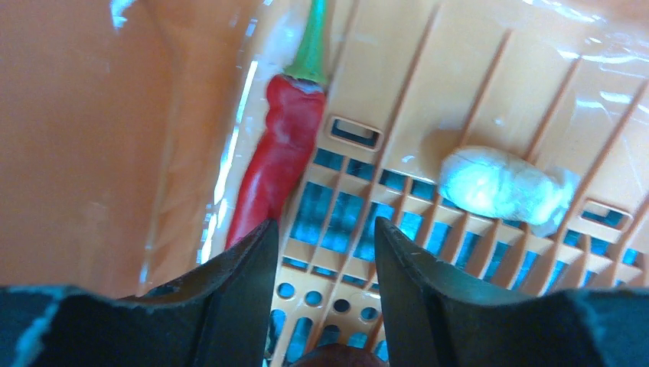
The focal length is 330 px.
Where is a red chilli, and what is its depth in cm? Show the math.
Location: (296, 97)
Endpoints: (265, 122), (316, 136)
Span in the image = √((316 − 265)² + (136 − 122)²) = 53 px
True span ≈ 2.3 cm
Depth = focal length × true span / span in the image = 330 × 2.3 / 53 = 14.3 cm
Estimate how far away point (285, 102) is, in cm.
13.7
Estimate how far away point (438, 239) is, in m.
0.170
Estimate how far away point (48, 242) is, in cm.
18.7
